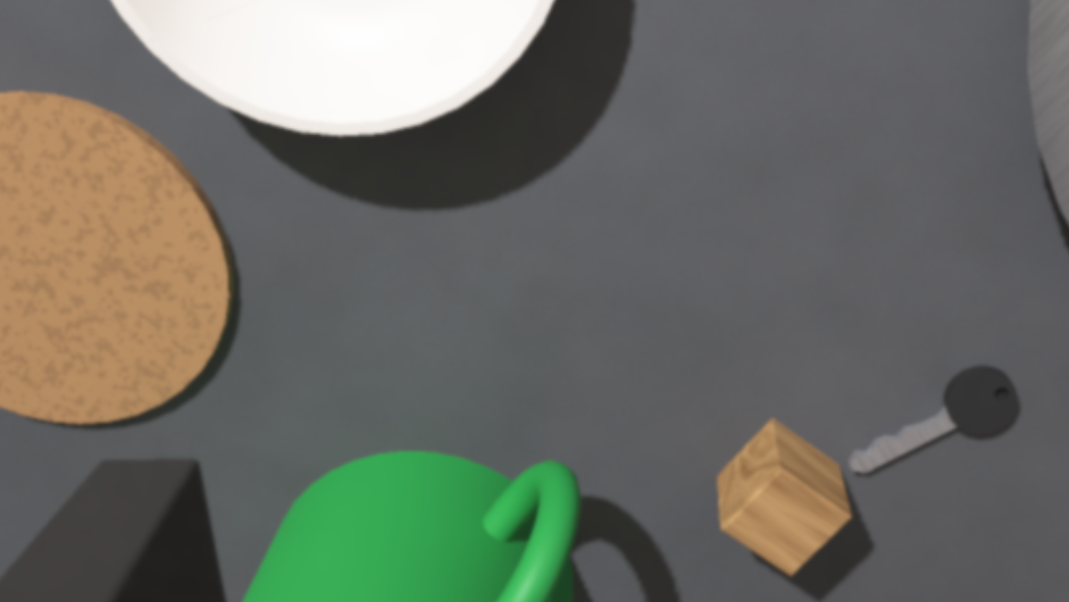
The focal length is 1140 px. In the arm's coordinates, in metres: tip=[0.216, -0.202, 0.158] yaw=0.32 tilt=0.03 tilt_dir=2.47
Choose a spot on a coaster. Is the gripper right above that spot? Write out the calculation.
Coaster: at (72, 260)
Going straight down, the gripper lands at: (707, 25)
Gap right in the picture ≈ -0.167 m
Gap up in the picture ≈ -0.059 m
Picture right, in the arm's axes = (cos(yaw), sin(yaw)) = (cos(0.32), sin(0.32)) = (0.949, 0.315)
Picture up, in the arm's axes = (-sin(yaw), cos(yaw)) = (-0.315, 0.949)
Move = gap right · picture right + gap up · picture up = -0.167 · (0.949, 0.315) + (-0.059) · (-0.315, 0.949) = (-0.140, -0.109) m
New position = tip + move = (0.216, -0.202) + (-0.140, -0.109) = (0.076, -0.311) m
Distance to move = √((-0.140)² + (-0.109)²) = 0.177 m
Lined up (within 0.02 m)? 0.177 ≥ 0.02, so no
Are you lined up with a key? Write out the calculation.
Key: at (961, 410)
Going straight down, the gripper lands at: (707, 25)
Gap right in the picture ≈ 0.068 m
Gap up in the picture ≈ -0.108 m
Picture right, in the arm's axes = (cos(yaw), sin(yaw)) = (cos(0.32), sin(0.32)) = (0.949, 0.315)
Picture up, in the arm's axes = (-sin(yaw), cos(yaw)) = (-0.315, 0.949)
Move = gap right · picture right + gap up · picture up = 0.068 · (0.949, 0.315) + (-0.108) · (-0.315, 0.949) = (0.099, -0.081) m
New position = tip + move = (0.216, -0.202) + (0.099, -0.081) = (0.315, -0.283) m
Distance to move = √(0.099² + (-0.081)²) = 0.128 m
Lined up (within 0.02 m)? 0.128 ≥ 0.02, so no
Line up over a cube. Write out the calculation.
Cube: at (782, 498)
Going straight down, the gripper lands at: (707, 25)
Gap right in the picture ≈ 0.018 m
Gap up in the picture ≈ -0.121 m
Picture right, in the arm's axes = (cos(yaw), sin(yaw)) = (cos(0.32), sin(0.32)) = (0.949, 0.315)
Picture up, in the arm's axes = (-sin(yaw), cos(yaw)) = (-0.315, 0.949)
Move = gap right · picture right + gap up · picture up = 0.018 · (0.949, 0.315) + (-0.121) · (-0.315, 0.949) = (0.055, -0.109) m
New position = tip + move = (0.216, -0.202) + (0.055, -0.109) = (0.271, -0.311) m
Distance to move = √(0.055² + (-0.109)²) = 0.122 m
Lined up already (within 0.02 m)? 0.122 ≥ 0.02, so no
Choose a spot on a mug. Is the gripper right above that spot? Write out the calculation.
Mug: at (414, 585)
Going straight down, the gripper lands at: (707, 25)
Gap right in the picture ≈ -0.073 m
Gap up in the picture ≈ -0.123 m
Picture right, in the arm's axes = (cos(yaw), sin(yaw)) = (cos(0.32), sin(0.32)) = (0.949, 0.315)
Picture up, in the arm's axes = (-sin(yaw), cos(yaw)) = (-0.315, 0.949)
Move = gap right · picture right + gap up · picture up = -0.073 · (0.949, 0.315) + (-0.123) · (-0.315, 0.949) = (-0.031, -0.140) m
New position = tip + move = (0.216, -0.202) + (-0.031, -0.140) = (0.185, -0.342) m
Distance to move = √((-0.031)² + (-0.140)²) = 0.143 m
Lined up (within 0.02 m)? 0.143 ≥ 0.02, so no
